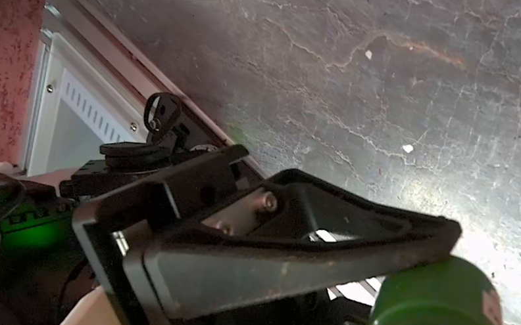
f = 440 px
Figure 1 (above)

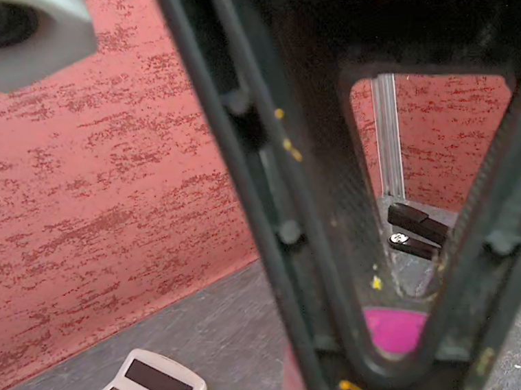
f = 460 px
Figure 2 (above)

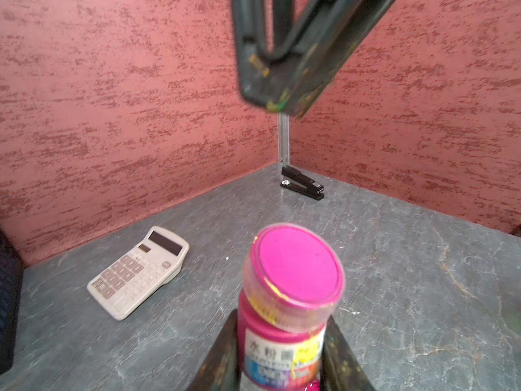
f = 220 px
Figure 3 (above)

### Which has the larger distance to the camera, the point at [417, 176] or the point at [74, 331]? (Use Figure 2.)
The point at [417, 176]

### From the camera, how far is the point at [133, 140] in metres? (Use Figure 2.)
0.662 metres

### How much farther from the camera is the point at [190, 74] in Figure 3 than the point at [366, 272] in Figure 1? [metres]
0.495 metres

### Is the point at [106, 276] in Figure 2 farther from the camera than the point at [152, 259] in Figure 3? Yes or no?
Yes

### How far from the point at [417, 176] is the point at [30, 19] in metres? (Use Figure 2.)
0.844 metres

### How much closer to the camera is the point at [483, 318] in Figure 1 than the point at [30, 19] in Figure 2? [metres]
0.023 metres

